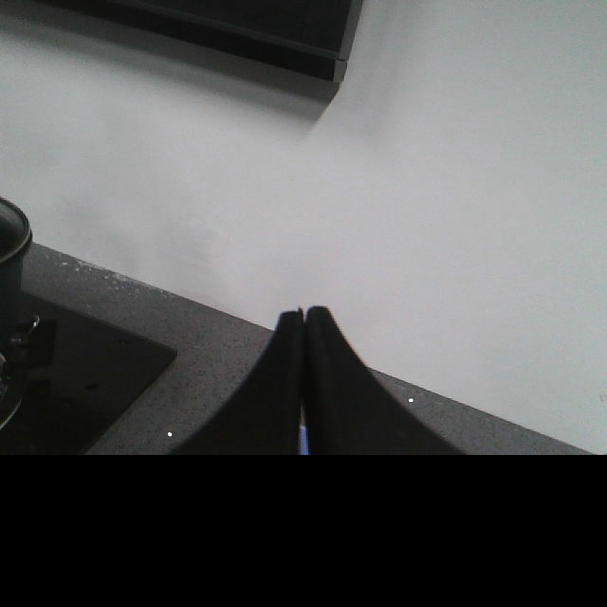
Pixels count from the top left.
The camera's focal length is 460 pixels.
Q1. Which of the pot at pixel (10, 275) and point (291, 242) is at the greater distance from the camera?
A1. Point (291, 242).

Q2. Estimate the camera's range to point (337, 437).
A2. 6.3 cm.

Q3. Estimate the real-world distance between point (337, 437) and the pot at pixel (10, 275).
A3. 33.2 cm.

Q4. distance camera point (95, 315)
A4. 50.6 cm.

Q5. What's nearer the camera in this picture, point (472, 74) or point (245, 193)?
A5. Point (472, 74).

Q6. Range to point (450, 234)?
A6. 47.0 cm.

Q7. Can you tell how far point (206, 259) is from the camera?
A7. 55.3 cm.

